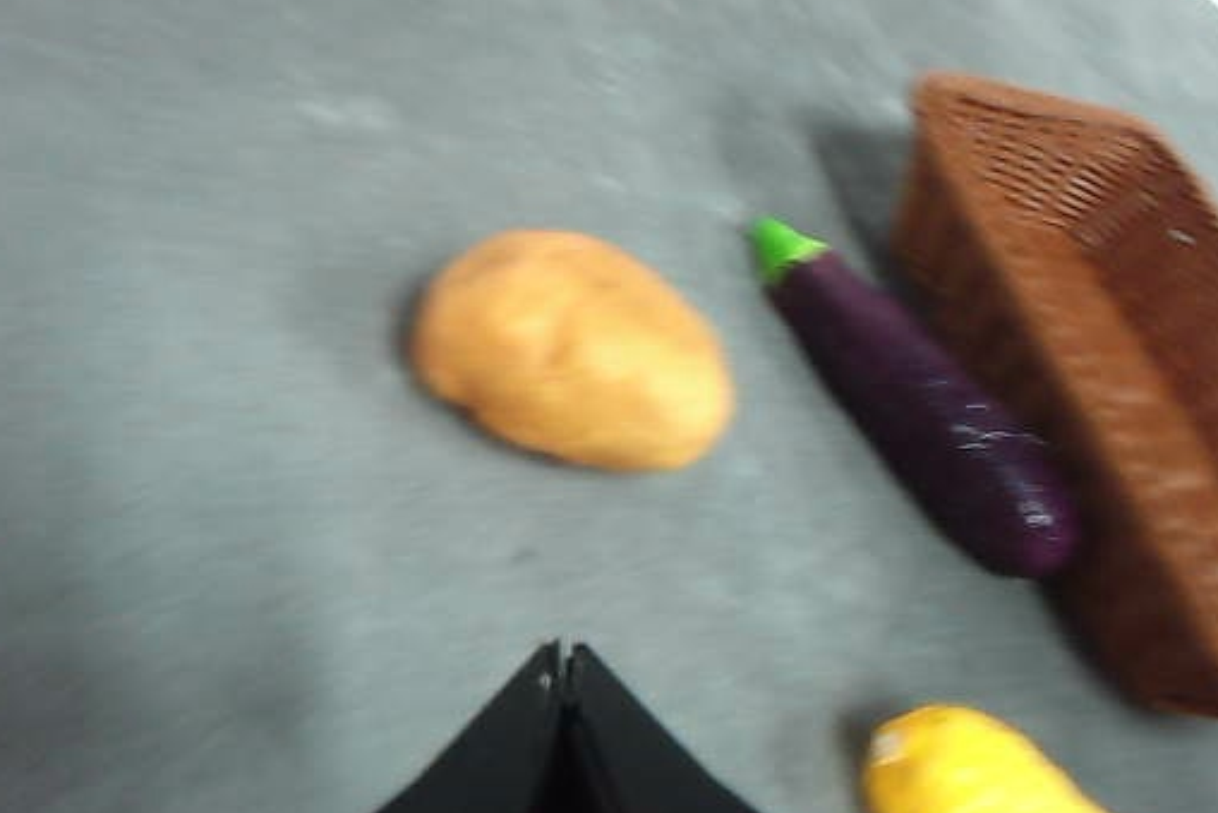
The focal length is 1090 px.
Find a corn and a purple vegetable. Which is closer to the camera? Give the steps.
Corn: at (998, 802), depth ≈ 29.6 cm
Purple vegetable: at (931, 408), depth ≈ 38.0 cm
Comparison: 29.6 < 38.0
Closer: corn
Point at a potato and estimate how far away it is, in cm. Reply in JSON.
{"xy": [576, 348], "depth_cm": 28.7}
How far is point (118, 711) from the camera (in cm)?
23.7
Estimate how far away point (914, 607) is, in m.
0.373
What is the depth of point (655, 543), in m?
0.334
